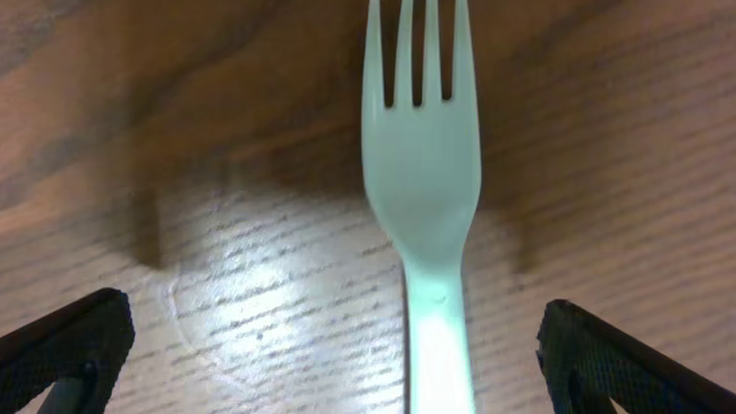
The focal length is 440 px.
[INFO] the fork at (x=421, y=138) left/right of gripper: right
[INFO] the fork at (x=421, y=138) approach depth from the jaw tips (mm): 19
